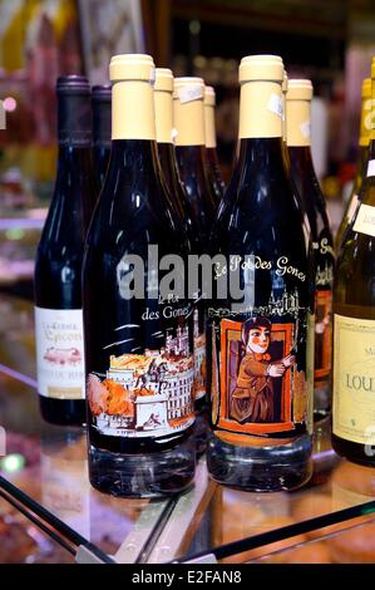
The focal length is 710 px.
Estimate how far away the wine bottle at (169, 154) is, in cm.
77.3
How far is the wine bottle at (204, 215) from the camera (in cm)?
81.3
